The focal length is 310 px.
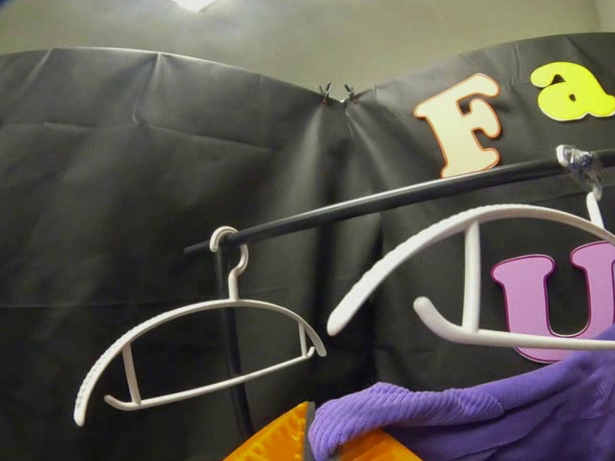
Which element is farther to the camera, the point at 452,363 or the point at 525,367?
the point at 452,363

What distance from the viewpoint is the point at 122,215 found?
457 millimetres

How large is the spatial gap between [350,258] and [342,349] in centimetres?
26.3

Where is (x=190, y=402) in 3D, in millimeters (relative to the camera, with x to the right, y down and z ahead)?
(-216, 342, 436)

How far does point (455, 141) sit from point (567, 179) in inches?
12.47

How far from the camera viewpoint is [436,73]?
0.803 meters

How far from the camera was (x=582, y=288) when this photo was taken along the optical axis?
440 millimetres

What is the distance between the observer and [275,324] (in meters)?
0.568

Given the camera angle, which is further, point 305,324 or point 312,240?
point 312,240

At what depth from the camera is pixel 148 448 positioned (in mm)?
349

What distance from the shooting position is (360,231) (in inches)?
32.08

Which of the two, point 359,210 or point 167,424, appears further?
point 167,424

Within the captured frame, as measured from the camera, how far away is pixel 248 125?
0.718m

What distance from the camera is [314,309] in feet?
2.111

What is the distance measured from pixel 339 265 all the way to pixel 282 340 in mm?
263

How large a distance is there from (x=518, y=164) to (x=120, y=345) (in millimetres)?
347

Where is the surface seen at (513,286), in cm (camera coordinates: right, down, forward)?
(46.7, 13.4, 56.8)

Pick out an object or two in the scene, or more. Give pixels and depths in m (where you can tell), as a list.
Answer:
- black upright pole (233,344): 0.291 m
- black rail (436,188): 0.231 m
- white hanger (501,276)
- purple ribbed garment (549,429)
